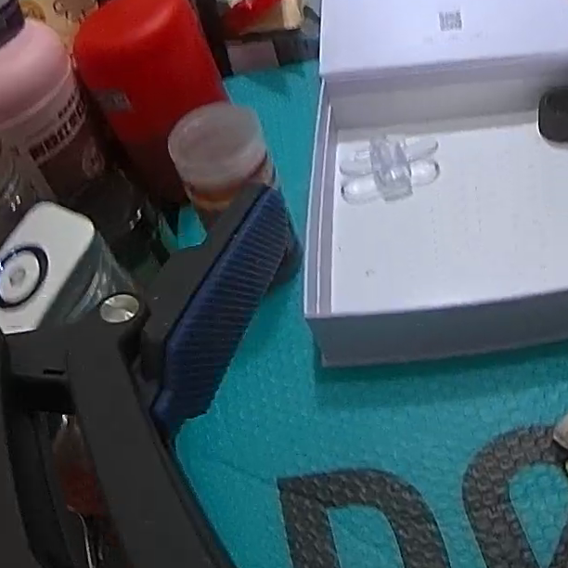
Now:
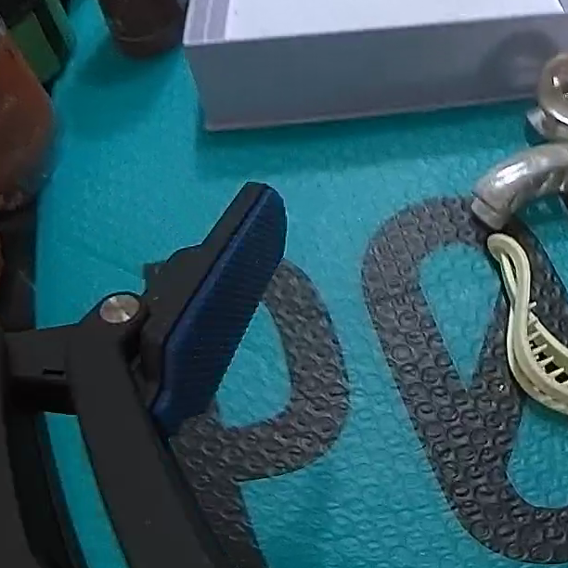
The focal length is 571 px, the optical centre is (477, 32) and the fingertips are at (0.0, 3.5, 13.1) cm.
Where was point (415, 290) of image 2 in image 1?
[506, 501]
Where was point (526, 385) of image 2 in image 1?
out of view
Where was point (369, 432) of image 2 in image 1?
out of view
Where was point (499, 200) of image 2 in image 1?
out of view
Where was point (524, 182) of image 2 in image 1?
out of view
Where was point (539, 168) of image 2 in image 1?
out of view
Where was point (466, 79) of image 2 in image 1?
[548, 323]
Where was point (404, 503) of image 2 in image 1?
out of view
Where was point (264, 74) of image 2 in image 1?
[371, 330]
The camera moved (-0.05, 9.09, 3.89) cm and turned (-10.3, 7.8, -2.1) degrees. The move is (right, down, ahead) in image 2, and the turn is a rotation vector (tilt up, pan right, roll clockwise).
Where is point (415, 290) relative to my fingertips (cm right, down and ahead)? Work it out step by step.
In image 1: (506, 501)
Lens distortion: too large to triangulate
Depth ~ 22.1 cm
Right of the camera ~ -2.6 cm
Down from the camera ~ 10.8 cm
Offset = (right, down, depth) - fingertips = (-2.6, 10.8, 22.1) - (0.0, 3.5, 13.1) = (-2.6, 7.3, 9.0) cm
Between the fingers? no
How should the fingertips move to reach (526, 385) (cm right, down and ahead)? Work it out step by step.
In image 1: out of view, so can't triangulate
Depth ~ 18.6 cm
Right of the camera ~ 1.9 cm
Down from the camera ~ 13.4 cm
Offset = (right, down, depth) - fingertips = (1.9, 13.4, 18.6) - (0.0, 3.5, 13.1) = (1.9, 9.9, 5.5) cm
Between the fingers? no
